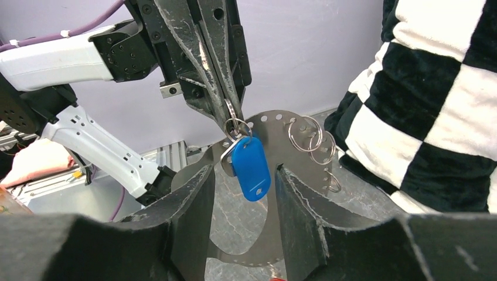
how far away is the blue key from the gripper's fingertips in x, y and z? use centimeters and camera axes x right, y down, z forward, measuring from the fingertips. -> (0.3, -0.5, -0.5)
